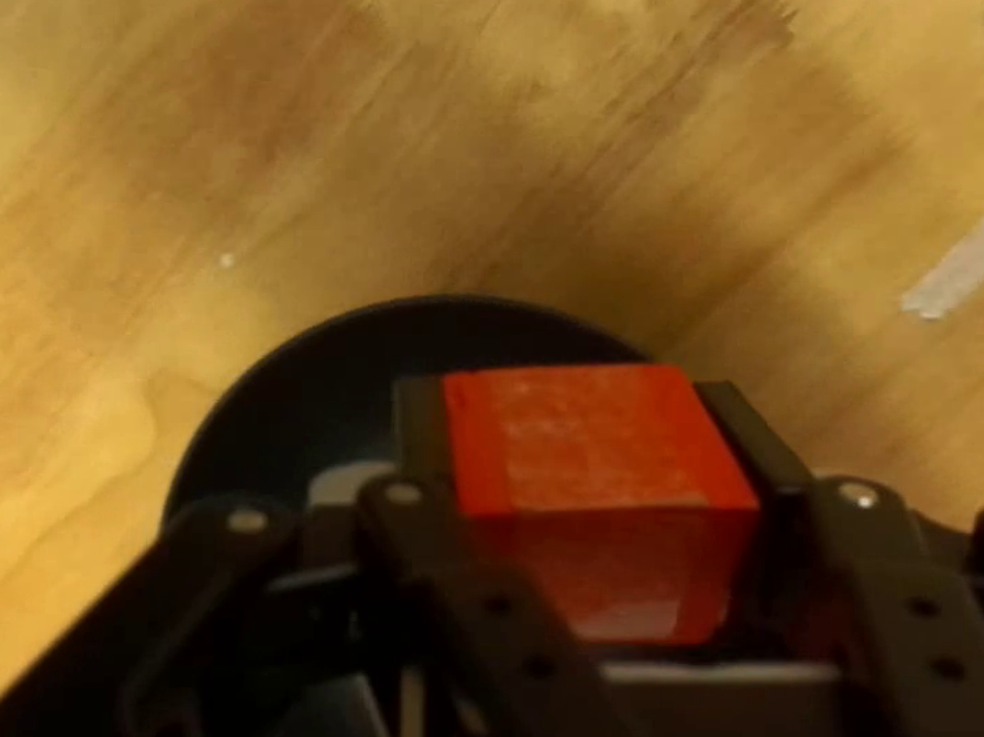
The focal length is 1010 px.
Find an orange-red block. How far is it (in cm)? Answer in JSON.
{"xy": [607, 496], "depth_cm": 13.0}
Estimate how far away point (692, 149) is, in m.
0.290
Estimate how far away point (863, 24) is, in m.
0.277
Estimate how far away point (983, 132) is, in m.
0.276
